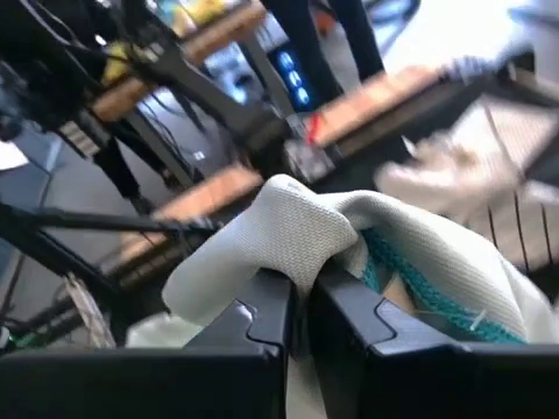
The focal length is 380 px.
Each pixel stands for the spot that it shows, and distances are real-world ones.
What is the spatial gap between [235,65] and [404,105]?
2.28 metres

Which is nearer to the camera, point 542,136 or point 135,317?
point 542,136

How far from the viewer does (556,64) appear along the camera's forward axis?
1790 mm

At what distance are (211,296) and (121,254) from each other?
70.2cm

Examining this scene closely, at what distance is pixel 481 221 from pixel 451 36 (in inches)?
90.52

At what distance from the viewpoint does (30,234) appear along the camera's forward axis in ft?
1.77

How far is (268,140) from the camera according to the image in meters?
0.57

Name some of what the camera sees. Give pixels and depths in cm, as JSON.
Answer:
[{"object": "pale towel", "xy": [298, 238], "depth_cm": 9.7}]

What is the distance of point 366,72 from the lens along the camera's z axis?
86.38 inches

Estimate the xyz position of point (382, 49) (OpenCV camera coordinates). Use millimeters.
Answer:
(686, -1068, 2541)

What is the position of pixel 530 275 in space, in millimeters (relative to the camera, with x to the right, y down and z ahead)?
(263, 69, 403)

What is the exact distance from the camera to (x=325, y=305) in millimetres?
84

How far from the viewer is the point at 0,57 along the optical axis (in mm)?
1576

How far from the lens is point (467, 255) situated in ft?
0.37

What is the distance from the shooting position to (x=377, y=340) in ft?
0.20

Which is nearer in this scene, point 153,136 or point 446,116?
point 446,116

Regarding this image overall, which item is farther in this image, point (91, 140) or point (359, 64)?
point (359, 64)

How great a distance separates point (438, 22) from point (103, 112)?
2153mm
